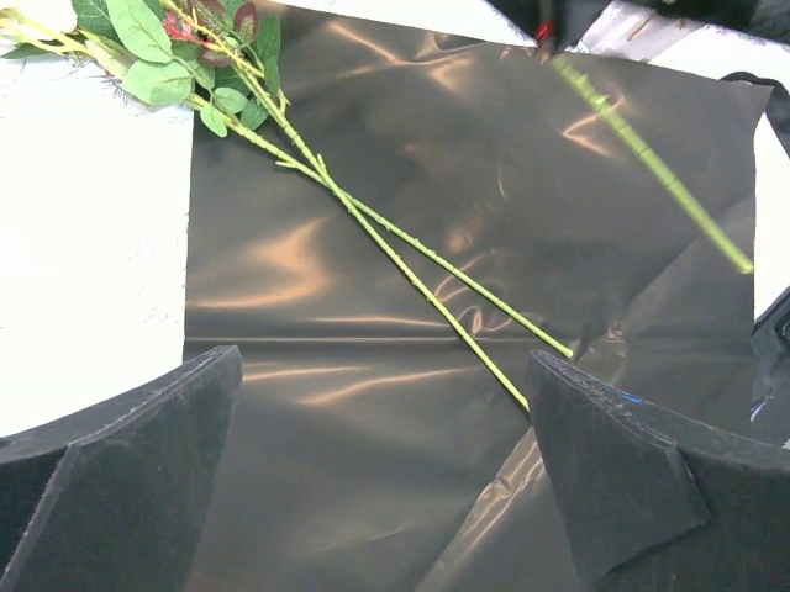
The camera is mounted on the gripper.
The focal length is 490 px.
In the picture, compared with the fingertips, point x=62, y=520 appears lower.
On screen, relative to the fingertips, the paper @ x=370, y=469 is lower.
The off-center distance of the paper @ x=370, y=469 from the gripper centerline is 11mm left.
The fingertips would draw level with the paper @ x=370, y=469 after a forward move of 62mm.
